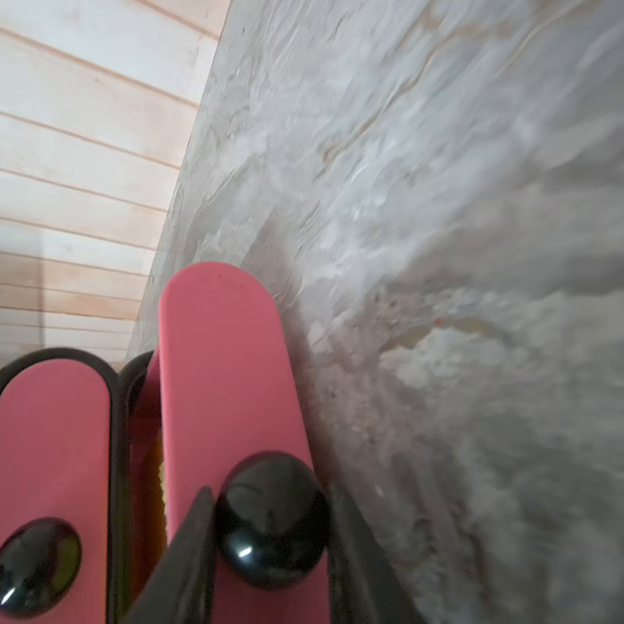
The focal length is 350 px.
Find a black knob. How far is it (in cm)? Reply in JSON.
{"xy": [36, 564], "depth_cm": 13.6}
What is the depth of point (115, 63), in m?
0.334
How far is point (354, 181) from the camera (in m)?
0.127
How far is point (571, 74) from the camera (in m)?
0.070
